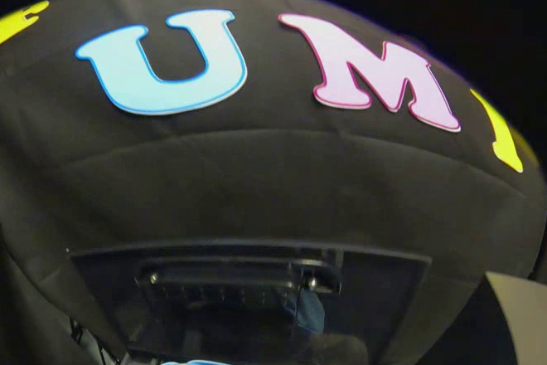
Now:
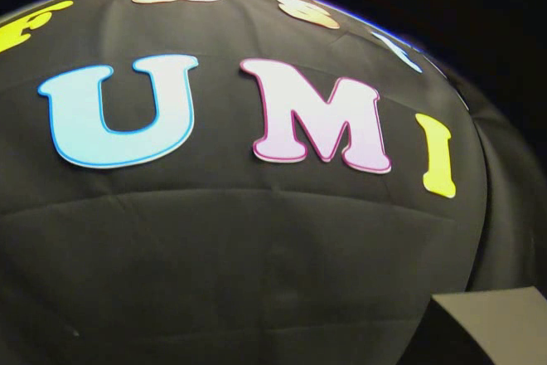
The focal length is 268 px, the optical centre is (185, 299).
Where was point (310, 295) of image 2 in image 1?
[380, 241]
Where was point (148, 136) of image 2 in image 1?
[203, 83]
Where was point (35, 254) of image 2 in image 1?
[108, 194]
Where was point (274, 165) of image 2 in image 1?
[339, 110]
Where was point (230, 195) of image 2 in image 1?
[297, 135]
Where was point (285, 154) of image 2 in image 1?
[349, 101]
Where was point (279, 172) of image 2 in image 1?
[345, 117]
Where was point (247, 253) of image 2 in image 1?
[317, 193]
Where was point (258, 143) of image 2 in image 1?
[318, 89]
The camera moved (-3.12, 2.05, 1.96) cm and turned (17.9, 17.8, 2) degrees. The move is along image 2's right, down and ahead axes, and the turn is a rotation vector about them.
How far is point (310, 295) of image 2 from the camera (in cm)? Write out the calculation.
Same point in image 1: (380, 241)
Lens distortion: too large to triangulate
Estimated depth ≈ 63.3 cm
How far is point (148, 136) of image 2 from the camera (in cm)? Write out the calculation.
Same point in image 1: (203, 83)
Lens distortion: too large to triangulate
Estimated depth ≈ 43.8 cm
